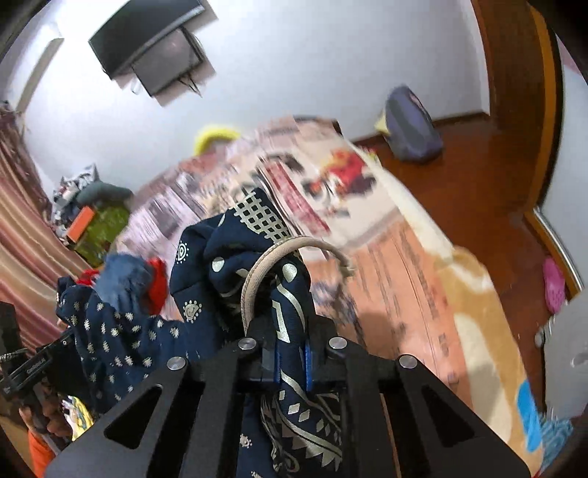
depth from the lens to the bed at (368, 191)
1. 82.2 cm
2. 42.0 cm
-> 2
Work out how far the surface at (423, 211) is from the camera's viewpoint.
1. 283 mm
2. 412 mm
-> 2
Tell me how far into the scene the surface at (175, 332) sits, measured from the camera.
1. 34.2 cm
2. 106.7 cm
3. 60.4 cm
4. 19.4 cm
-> 4
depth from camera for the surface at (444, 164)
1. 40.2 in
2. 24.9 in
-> 1
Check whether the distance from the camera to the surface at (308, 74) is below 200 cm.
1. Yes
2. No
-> 1
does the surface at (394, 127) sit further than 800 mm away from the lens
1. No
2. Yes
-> 2
